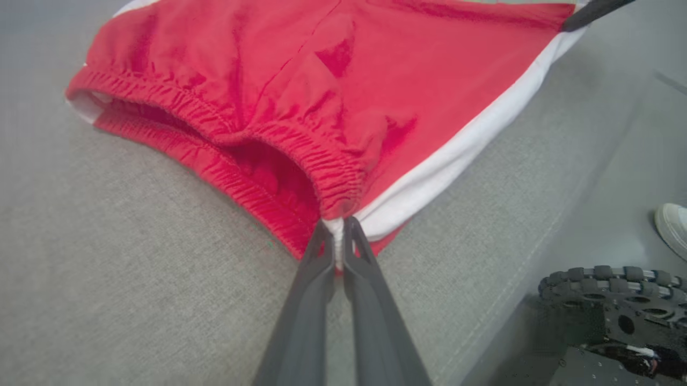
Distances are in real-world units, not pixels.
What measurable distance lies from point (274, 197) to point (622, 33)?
1.487 ft

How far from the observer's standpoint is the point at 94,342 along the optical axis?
0.109 metres

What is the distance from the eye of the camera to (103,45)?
0.141 meters

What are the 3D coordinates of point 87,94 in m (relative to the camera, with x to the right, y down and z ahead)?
(-0.148, -0.055, 0.147)

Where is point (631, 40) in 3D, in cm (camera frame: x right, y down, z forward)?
(34.8, -17.9, 29.5)

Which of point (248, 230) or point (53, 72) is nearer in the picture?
point (248, 230)

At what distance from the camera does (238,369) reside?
114mm

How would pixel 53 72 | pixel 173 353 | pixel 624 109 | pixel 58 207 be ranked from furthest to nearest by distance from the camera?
1. pixel 624 109
2. pixel 53 72
3. pixel 58 207
4. pixel 173 353

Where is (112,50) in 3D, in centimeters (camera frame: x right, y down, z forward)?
(-12.8, -7.7, 14.1)

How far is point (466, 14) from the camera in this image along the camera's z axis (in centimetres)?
20.8

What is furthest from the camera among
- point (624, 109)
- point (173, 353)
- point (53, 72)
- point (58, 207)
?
point (624, 109)

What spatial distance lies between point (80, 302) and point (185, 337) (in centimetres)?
5.1

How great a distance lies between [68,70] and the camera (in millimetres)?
188

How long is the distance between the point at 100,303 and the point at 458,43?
0.266 metres

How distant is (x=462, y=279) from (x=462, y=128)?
3.37 inches

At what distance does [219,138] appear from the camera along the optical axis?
0.440 ft

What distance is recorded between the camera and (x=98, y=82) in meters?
0.134

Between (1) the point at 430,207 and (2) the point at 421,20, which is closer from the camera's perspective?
(1) the point at 430,207

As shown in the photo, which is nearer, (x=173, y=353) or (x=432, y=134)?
(x=173, y=353)

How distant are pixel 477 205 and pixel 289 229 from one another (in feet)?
0.391

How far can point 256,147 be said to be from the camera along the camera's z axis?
139 mm

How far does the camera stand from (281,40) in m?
0.183

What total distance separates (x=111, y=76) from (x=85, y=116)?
0.041m
